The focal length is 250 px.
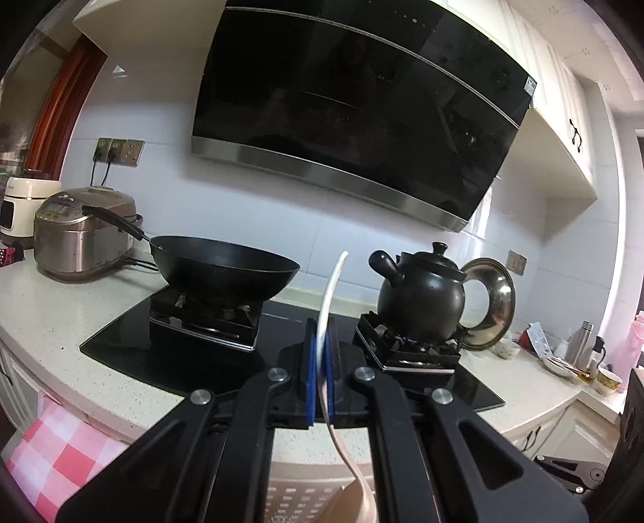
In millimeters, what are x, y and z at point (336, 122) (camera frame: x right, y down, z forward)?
(38, -360, 555)

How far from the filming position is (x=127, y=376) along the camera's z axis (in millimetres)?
230

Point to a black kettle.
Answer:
[421, 298]

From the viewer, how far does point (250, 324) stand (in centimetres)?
42.0

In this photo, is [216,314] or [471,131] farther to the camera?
[471,131]

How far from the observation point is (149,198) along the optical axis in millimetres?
661

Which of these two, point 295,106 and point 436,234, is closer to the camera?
point 295,106

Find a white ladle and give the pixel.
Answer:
[328, 306]

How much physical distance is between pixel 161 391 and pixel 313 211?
643 millimetres

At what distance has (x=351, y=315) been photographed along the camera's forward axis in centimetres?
77.0

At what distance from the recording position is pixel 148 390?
0.23 metres

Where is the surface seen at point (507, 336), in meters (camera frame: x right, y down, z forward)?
(0.859, 0.330, 0.876)

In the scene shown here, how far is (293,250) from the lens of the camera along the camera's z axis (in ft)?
2.53

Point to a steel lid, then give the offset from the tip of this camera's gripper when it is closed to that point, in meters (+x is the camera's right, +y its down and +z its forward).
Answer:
(495,302), offset (0.529, 0.078, 0.483)

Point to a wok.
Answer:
(226,266)

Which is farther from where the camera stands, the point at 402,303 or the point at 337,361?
the point at 402,303

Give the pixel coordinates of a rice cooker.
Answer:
(77, 237)

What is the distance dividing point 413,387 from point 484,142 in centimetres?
68.1

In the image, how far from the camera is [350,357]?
0.304 feet

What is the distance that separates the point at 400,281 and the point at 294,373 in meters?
0.45

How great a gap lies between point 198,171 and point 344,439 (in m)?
0.79

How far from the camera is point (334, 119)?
21.66 inches
